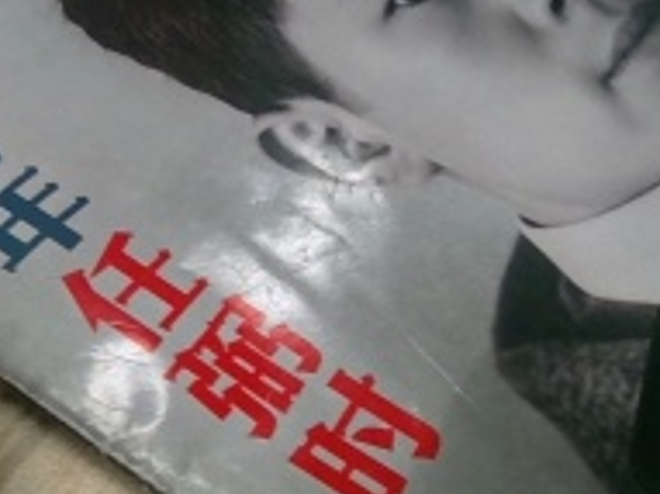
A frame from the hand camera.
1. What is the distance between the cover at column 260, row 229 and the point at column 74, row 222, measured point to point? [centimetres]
approximately 2.9 cm
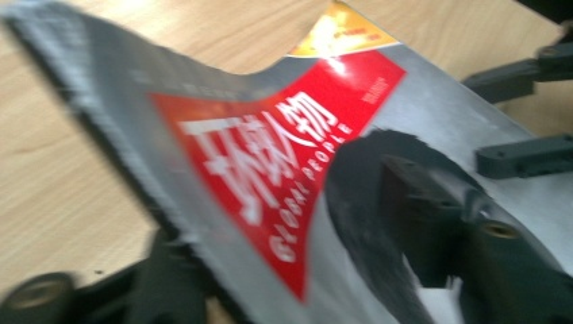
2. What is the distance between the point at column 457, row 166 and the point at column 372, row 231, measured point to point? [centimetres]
approximately 8.0 cm
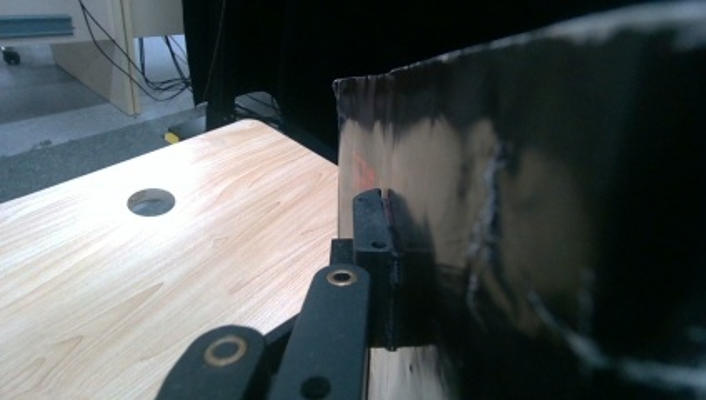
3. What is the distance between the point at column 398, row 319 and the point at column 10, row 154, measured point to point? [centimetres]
approximately 161.4 cm
